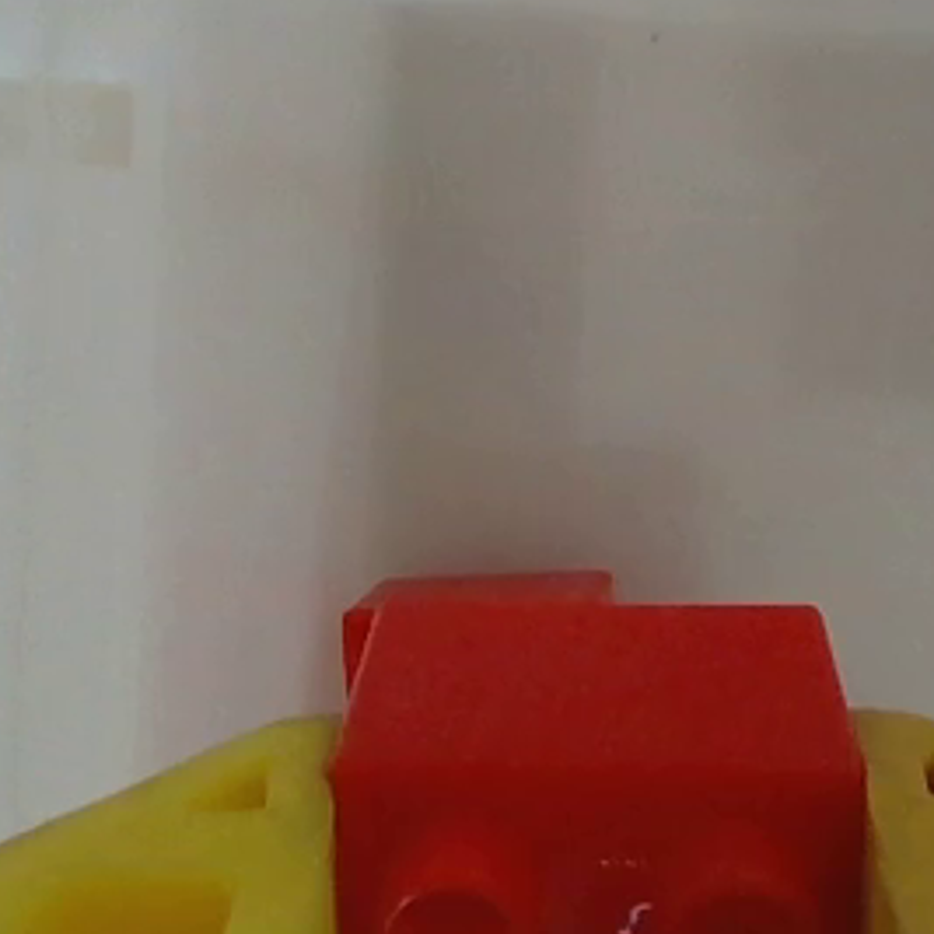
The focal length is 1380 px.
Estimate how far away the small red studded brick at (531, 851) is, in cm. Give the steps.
True size ≈ 2.9 cm
Edge pixels: (337, 851), (862, 851)
Size in the image = 862 - 337 = 525 px
Depth = focal length * true size / size in the image = 1380 * 2.9 / 525 = 7.6 cm
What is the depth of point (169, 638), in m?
0.119
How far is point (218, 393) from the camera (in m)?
0.127
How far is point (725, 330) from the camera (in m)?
0.185
